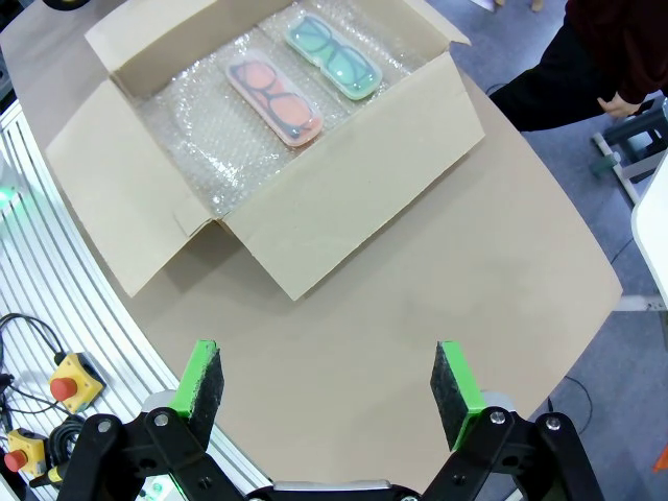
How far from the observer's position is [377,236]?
0.477 meters

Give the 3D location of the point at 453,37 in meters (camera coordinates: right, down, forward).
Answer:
(0.155, -0.287, 0.417)

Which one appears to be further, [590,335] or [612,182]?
[612,182]

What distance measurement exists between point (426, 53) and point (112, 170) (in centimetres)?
42.5

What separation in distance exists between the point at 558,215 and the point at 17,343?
1.009 metres

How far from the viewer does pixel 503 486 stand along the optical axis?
1.287m

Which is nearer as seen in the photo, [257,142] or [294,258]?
[294,258]

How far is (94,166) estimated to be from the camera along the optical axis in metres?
0.367

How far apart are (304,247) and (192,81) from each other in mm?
299

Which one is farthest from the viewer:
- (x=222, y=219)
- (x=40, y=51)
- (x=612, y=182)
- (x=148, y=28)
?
(x=612, y=182)

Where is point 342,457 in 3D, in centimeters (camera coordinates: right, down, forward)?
(1.1, 26.0, 44.5)

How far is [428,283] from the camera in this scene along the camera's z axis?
0.478 meters

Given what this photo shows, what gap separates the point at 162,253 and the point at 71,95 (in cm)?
37.1

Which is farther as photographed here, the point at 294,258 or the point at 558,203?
the point at 558,203

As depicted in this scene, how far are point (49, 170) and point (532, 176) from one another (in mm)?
743

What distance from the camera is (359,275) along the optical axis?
47.1 centimetres

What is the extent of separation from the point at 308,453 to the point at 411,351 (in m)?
0.189

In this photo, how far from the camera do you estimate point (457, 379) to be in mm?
109

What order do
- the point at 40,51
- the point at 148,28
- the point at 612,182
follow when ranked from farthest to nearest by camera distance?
1. the point at 612,182
2. the point at 40,51
3. the point at 148,28

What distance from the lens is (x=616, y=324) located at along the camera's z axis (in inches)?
55.60

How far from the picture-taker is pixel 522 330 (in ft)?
1.587

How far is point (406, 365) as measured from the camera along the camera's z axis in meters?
0.464

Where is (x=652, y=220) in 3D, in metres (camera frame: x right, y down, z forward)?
(0.618, -0.072, 0.544)
